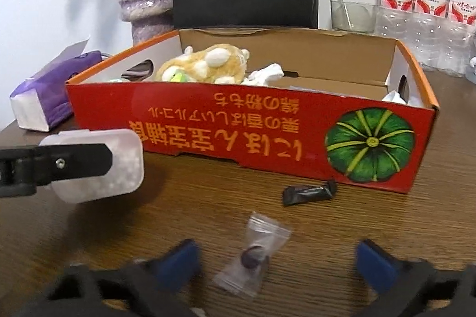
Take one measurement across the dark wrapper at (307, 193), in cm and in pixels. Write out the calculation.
Real size ≈ 3.8 cm
Edges: (282, 197), (337, 189)
Size in the image = √((337 - 282)² + (197 - 189)²) = 56 px
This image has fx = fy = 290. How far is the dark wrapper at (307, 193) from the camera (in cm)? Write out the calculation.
Distance from the camera = focal length × real size / size in the image = 290 × 3.8 / 56 = 19.7 cm
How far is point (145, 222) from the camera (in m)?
0.183
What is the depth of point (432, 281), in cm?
7.5
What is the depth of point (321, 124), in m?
0.184
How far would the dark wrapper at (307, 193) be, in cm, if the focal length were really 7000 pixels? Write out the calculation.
Distance from the camera = focal length × real size / size in the image = 7000 × 3.8 / 56 = 475.0 cm
